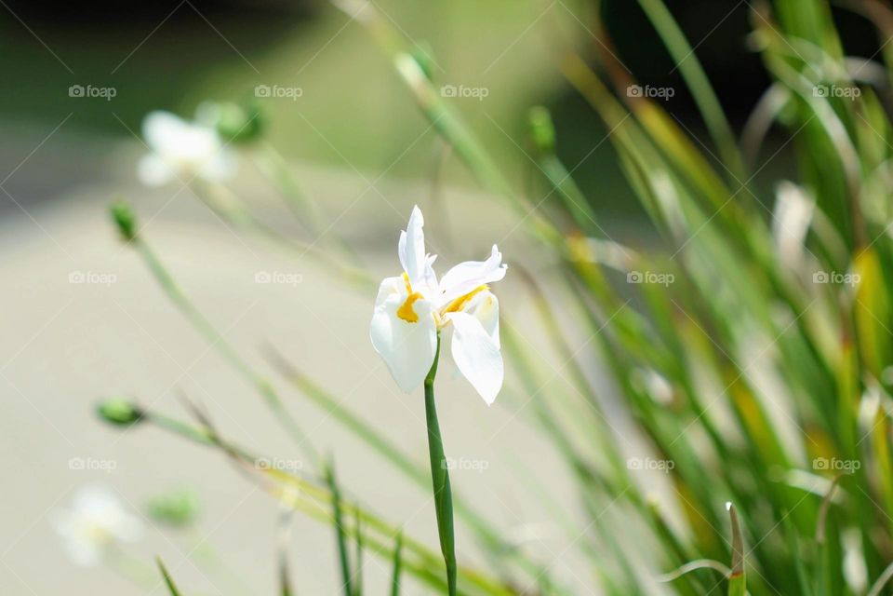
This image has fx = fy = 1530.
[INFO] the white petal at pixel [404, 337] aperture needed: 19 millimetres
[INFO] the white flower at pixel [436, 313] measured width: 57 millimetres
